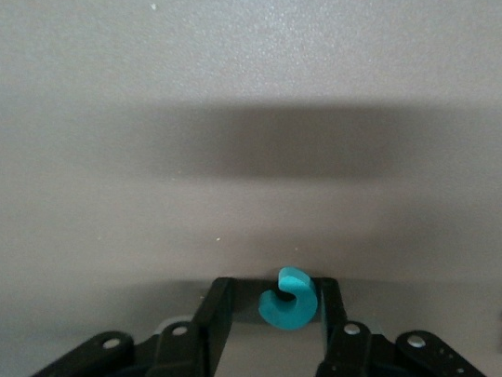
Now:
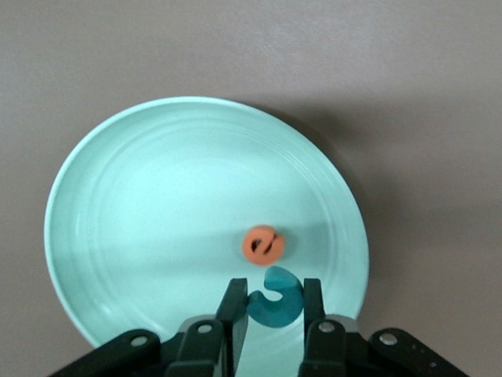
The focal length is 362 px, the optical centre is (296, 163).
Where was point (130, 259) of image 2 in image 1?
out of view
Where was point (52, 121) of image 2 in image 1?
out of view
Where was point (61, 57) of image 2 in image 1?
out of view
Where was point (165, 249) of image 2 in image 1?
out of view
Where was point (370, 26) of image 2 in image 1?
out of view
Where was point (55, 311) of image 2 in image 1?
out of view
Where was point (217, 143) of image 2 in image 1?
out of view
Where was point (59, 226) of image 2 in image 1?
out of view
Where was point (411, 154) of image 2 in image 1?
out of view
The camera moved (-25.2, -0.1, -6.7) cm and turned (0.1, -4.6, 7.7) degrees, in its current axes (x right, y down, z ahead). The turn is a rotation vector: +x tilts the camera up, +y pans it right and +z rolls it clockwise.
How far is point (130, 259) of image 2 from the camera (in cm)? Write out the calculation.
Match in image 1: out of view, so can't triangulate
Depth ≈ 23.8 cm
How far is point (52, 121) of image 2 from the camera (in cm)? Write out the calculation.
Match in image 1: out of view, so can't triangulate
Depth ≈ 22.7 cm
